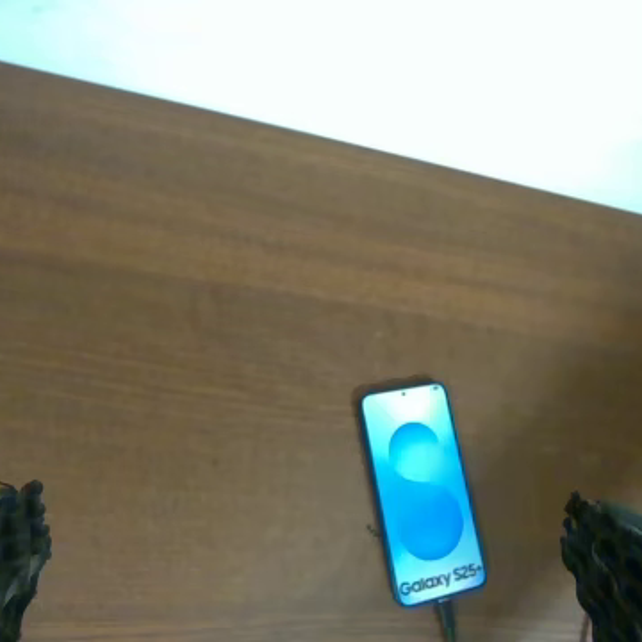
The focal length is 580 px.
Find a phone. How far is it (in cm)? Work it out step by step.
Location: (432, 544)
Endpoints: (401, 388), (442, 598)
Apparent span = sqrt((442 - 401)^2 + (598 - 388)^2) = 214 px
True span ≈ 15.8 cm
Distance = focal length * true span / apparent span = 580 * 15.8 / 214 = 42.8 cm
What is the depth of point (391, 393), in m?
0.46
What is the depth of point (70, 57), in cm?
43.8
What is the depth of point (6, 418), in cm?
38.5
